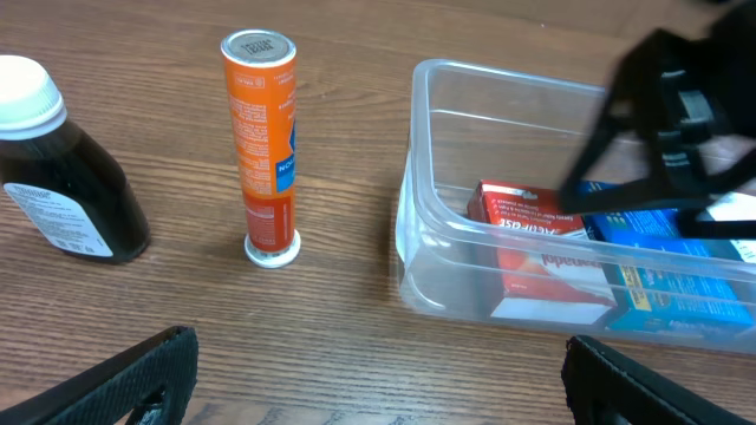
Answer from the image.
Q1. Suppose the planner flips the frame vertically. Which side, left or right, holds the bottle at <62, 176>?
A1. left

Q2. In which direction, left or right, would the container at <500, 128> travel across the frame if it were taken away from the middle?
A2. right

